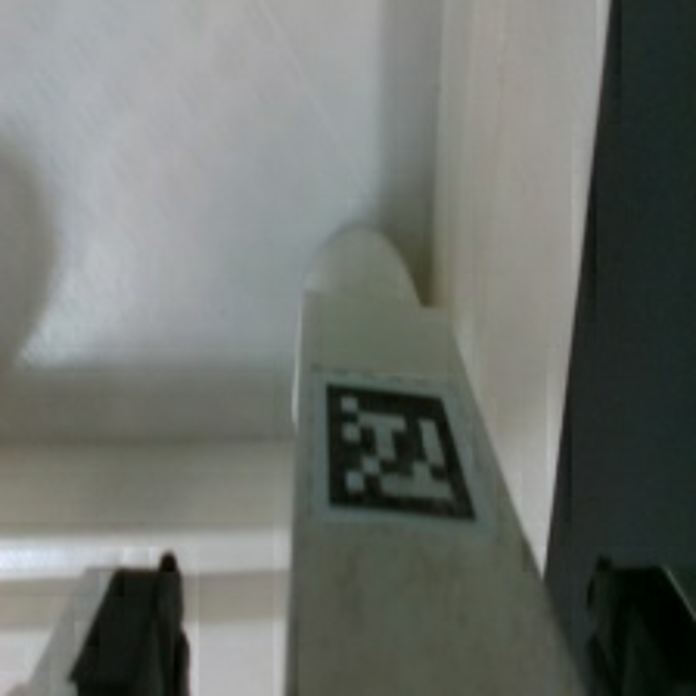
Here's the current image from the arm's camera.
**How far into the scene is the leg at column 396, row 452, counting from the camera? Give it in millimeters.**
It's about 77 mm away.

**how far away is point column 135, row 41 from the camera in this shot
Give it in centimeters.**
Depth: 11.5 cm.

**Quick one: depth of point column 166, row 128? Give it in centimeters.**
That's 12.0 cm.

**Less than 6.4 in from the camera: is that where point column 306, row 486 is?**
yes

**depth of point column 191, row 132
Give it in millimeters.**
Looks like 120 mm.

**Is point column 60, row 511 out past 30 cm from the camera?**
no

